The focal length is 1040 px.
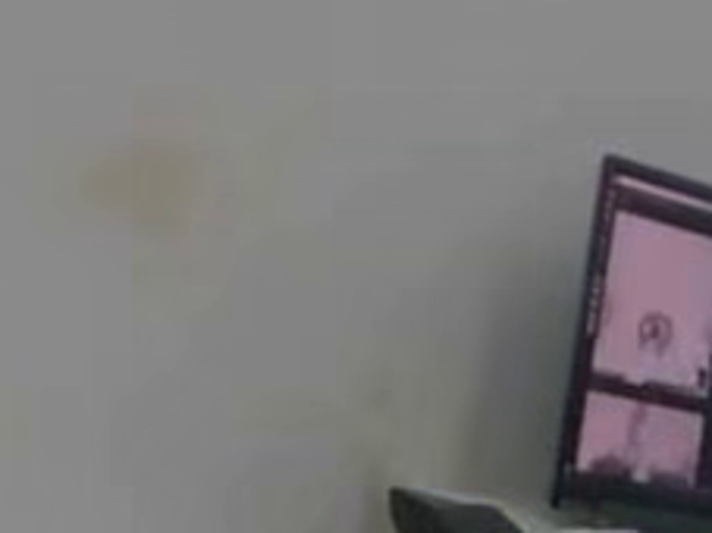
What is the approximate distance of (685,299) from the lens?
0.838 metres

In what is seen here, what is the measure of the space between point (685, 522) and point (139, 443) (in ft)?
1.278

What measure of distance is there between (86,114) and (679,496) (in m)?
0.517

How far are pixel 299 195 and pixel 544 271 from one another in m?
0.220

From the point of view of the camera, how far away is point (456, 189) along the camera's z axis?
2.771ft

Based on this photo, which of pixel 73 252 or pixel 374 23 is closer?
pixel 73 252

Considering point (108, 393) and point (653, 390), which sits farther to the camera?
point (653, 390)

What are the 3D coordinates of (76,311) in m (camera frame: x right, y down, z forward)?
(-0.198, 0.032, 0.711)

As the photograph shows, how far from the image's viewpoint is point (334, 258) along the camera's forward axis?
79.9 cm

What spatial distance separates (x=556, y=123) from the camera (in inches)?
34.81

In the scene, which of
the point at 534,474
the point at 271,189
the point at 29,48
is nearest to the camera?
the point at 29,48

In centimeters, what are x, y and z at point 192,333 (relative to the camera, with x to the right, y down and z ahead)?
(-12.1, 4.9, 74.9)

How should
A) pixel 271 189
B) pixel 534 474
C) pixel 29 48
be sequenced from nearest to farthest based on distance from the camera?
pixel 29 48, pixel 271 189, pixel 534 474

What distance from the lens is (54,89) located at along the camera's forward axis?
702mm

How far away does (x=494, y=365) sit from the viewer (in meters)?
0.861

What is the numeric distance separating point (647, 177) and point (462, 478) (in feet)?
0.876

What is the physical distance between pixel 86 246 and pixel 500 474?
0.381 metres

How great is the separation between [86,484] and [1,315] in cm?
13.6

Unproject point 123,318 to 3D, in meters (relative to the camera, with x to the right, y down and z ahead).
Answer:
(-0.167, 0.037, 0.726)

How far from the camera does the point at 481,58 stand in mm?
853

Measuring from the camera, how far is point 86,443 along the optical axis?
71.4 cm

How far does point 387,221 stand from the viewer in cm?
81.8

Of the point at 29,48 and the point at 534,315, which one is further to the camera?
the point at 534,315
